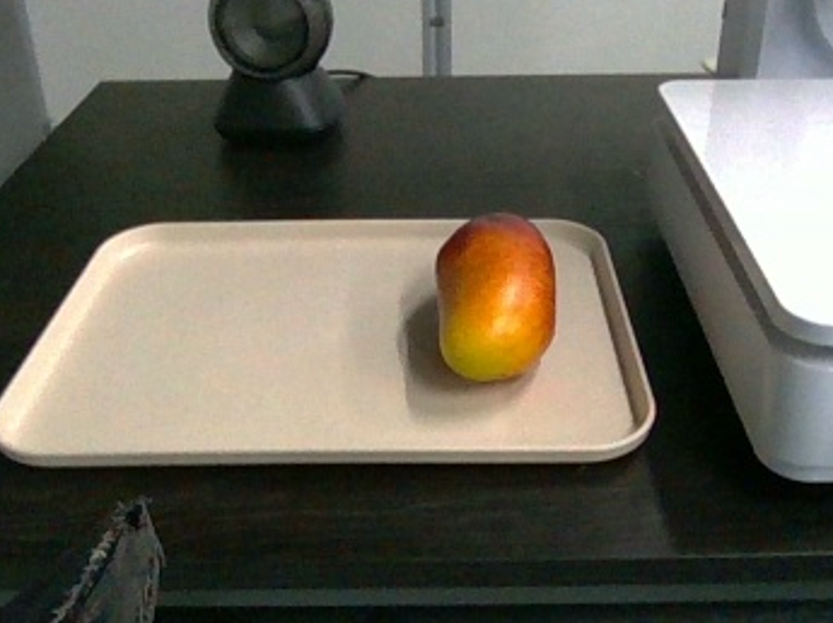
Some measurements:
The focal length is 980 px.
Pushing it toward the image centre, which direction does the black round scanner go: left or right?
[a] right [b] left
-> [a]
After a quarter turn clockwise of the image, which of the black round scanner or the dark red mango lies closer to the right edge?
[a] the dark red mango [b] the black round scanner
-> [b]
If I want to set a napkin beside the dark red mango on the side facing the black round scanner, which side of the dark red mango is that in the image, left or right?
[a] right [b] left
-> [b]
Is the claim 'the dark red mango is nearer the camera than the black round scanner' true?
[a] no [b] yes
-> [b]
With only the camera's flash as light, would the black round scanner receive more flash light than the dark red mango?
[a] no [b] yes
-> [a]
